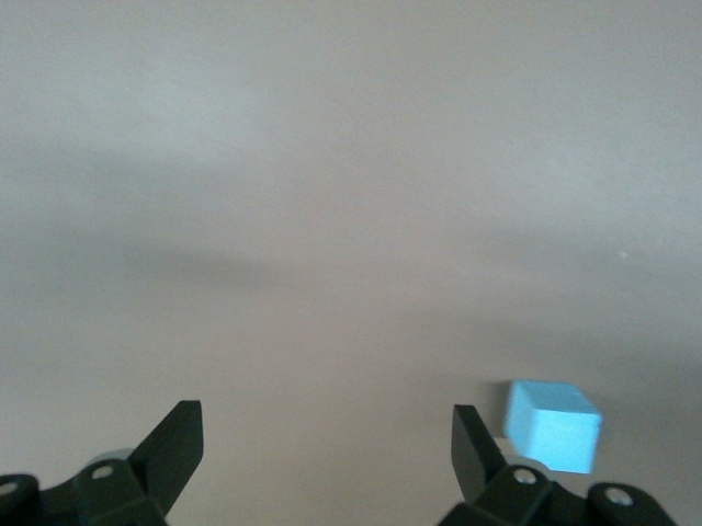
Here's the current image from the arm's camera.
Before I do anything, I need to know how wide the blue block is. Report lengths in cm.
8.7 cm
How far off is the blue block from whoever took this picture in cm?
37.2 cm
